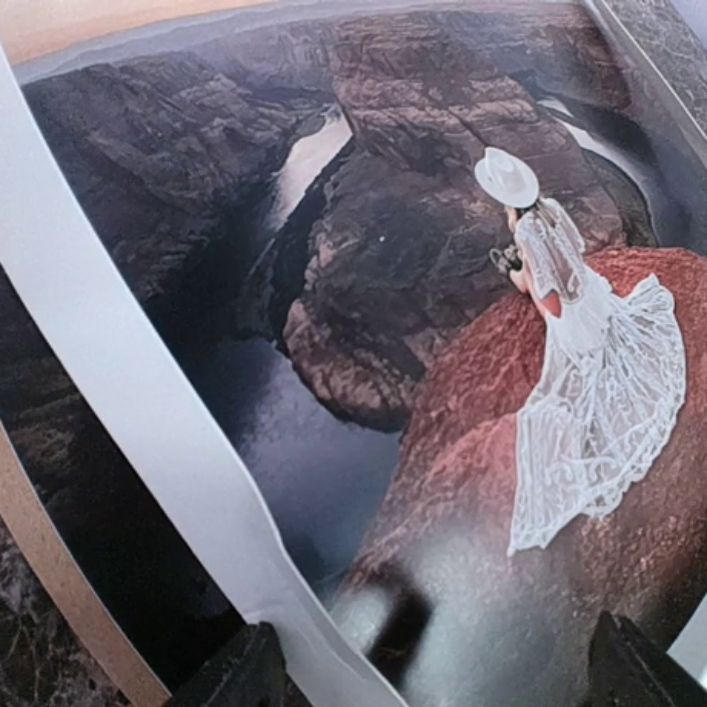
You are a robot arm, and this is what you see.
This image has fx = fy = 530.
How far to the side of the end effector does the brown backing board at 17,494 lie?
left: 80 millimetres
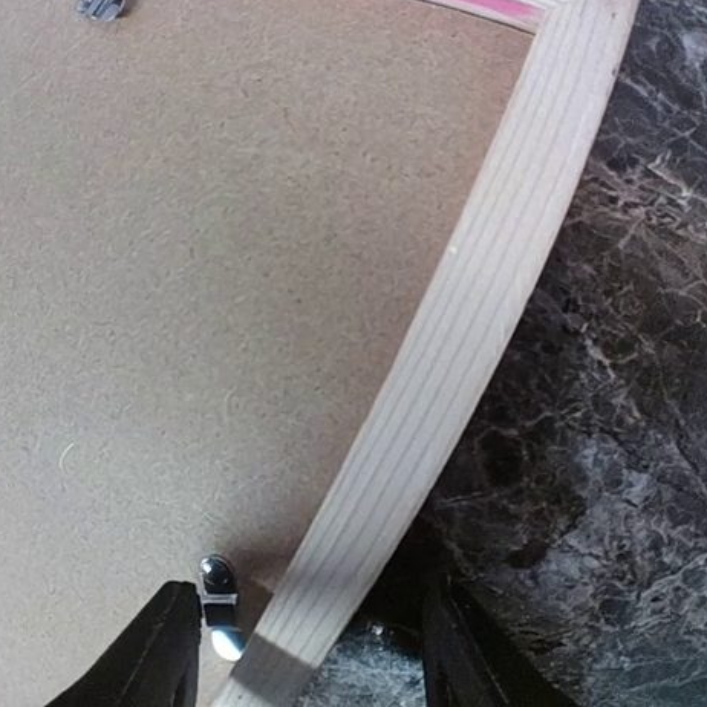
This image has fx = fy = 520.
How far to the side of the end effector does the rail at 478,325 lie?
right: 28 millimetres
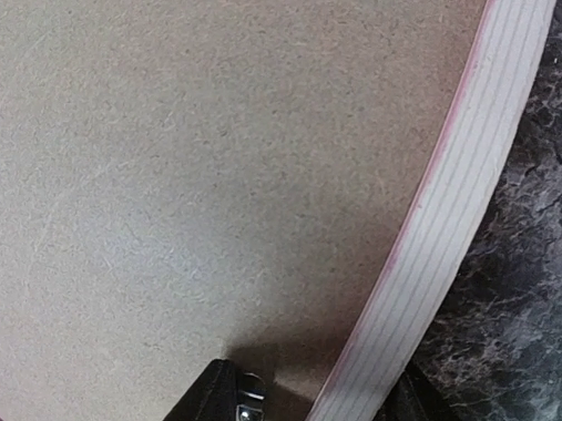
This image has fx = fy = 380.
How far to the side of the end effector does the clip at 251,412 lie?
left: 17 millimetres
